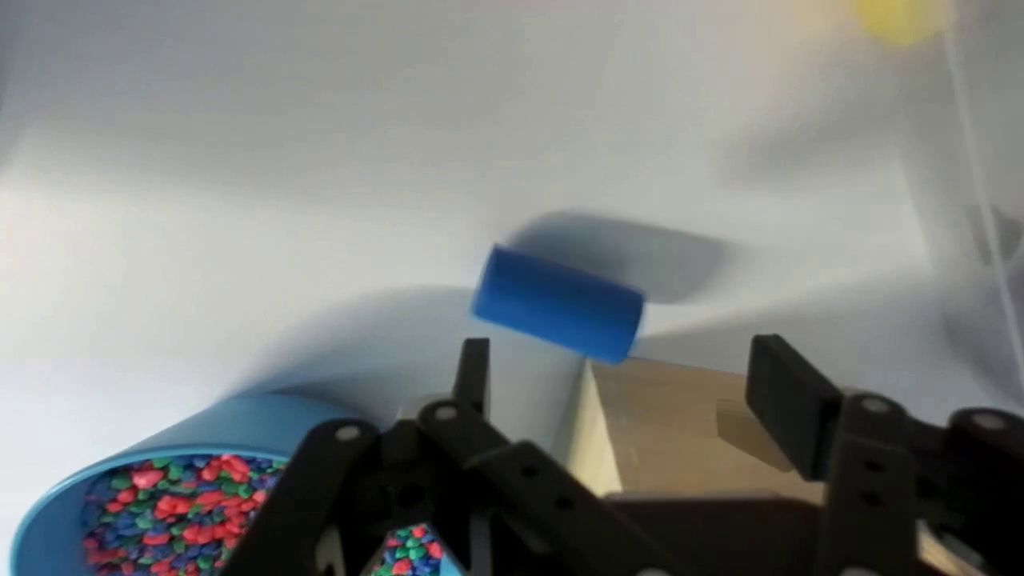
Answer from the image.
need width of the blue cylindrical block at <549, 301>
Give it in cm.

Just about 3.0 centimetres.

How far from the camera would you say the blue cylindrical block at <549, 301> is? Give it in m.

Close to 0.228 metres.

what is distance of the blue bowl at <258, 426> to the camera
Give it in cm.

Approximately 22.2 centimetres.

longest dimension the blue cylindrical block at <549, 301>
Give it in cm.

Estimated 6.5 centimetres.

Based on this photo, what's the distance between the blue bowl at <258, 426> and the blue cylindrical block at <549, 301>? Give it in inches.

It comes to 4.7 inches.

